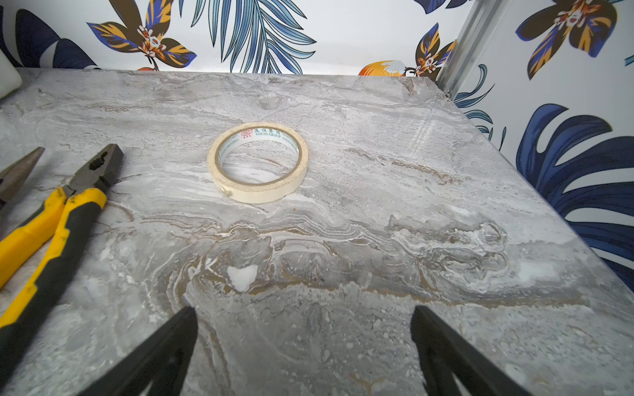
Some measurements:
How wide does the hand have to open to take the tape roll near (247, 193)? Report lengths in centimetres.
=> 9.3 centimetres.
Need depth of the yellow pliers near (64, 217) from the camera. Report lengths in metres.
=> 0.162 metres.
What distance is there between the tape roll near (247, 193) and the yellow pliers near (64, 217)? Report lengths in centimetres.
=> 13.1 centimetres.
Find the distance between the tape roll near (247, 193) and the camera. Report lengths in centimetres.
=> 19.2 centimetres.
